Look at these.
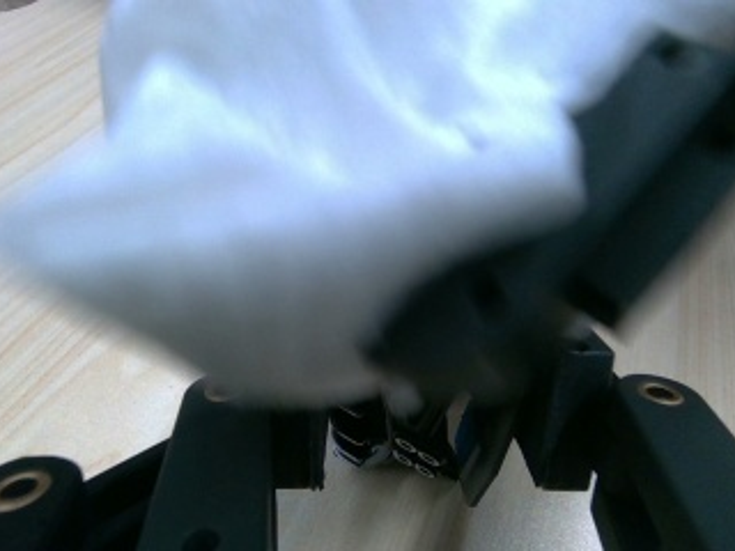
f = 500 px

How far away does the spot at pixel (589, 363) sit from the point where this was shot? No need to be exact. Roughly 70 millimetres.
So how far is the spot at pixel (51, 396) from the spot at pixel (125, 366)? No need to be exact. Roughly 21 millimetres.
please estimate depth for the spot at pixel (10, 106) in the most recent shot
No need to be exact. Roughly 237 millimetres.
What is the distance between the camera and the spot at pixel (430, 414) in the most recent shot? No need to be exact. Roughly 88 millimetres.
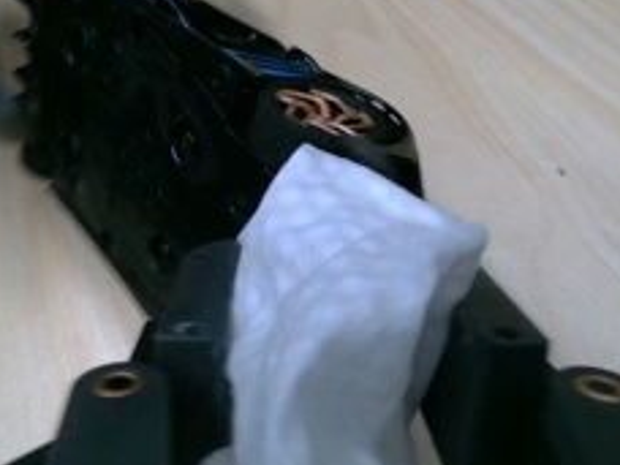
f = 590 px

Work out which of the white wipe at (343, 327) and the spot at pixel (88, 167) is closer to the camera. The white wipe at (343, 327).
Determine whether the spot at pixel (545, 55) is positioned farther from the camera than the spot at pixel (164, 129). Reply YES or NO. YES.
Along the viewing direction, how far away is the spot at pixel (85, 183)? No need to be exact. Roughly 154 millimetres.
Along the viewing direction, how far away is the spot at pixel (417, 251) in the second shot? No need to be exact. Roughly 79 millimetres.
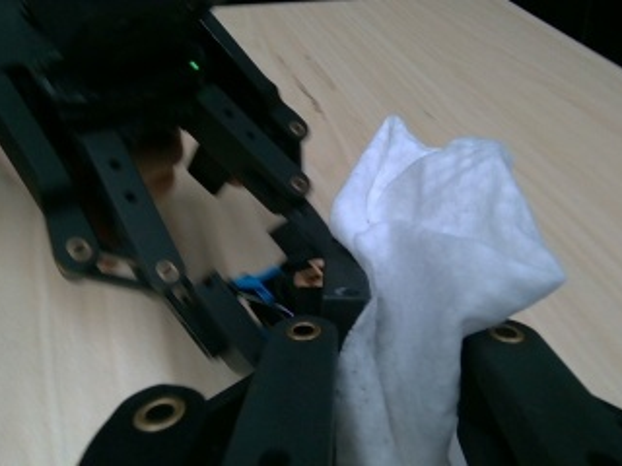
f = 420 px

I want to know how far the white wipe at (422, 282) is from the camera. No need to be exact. Roughly 74 millimetres.
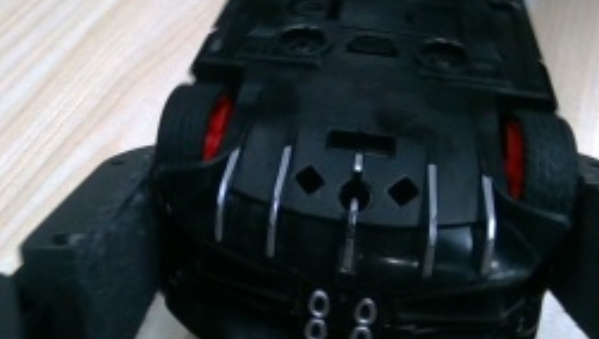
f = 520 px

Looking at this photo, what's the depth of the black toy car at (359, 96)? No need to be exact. Roughly 78 millimetres.
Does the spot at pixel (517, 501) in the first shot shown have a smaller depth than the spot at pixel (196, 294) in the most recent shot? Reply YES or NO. NO.
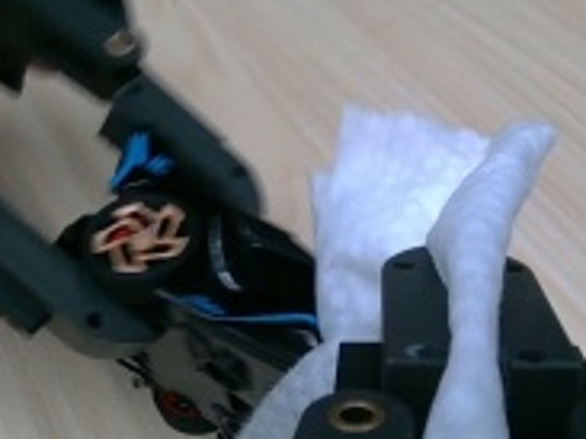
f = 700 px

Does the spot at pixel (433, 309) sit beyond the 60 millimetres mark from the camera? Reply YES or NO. YES.
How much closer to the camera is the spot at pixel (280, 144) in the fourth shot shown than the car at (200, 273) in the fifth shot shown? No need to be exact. 60 millimetres.
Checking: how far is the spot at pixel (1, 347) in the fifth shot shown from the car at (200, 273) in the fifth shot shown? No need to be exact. Roughly 85 millimetres.
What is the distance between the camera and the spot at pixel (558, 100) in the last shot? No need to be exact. Roughly 261 millimetres.
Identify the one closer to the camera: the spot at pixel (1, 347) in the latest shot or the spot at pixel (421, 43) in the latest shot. The spot at pixel (1, 347) in the latest shot.
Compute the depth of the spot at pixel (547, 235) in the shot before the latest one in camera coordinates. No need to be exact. Roughly 72 millimetres.
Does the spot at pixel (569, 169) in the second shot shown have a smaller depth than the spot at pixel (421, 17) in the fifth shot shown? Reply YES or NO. YES.
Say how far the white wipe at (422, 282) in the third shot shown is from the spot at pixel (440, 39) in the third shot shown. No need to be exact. Roughly 409 millimetres.
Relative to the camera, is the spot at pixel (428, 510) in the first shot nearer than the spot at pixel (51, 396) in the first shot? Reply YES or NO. YES.
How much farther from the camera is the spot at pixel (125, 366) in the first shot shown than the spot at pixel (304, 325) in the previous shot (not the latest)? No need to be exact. 73 millimetres.
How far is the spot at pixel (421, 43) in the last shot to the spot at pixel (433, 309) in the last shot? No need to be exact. Roughly 222 millimetres.
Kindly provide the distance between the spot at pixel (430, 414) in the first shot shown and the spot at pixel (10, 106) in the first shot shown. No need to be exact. Roughly 259 millimetres.
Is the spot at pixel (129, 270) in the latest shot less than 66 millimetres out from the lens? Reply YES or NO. NO.
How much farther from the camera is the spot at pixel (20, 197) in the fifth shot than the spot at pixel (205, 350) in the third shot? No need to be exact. 97 millimetres.
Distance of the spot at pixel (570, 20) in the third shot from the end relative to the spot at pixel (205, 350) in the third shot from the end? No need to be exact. Roughly 1488 millimetres.
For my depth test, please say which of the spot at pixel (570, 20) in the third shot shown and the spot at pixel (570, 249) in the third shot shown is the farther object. The spot at pixel (570, 20) in the third shot shown.
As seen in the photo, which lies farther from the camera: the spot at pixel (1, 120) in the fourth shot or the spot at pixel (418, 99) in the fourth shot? The spot at pixel (1, 120) in the fourth shot.
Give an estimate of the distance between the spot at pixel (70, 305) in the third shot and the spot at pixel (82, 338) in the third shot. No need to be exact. Roughly 19 millimetres.
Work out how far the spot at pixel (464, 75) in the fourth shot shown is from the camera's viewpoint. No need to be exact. Roughly 81 millimetres.
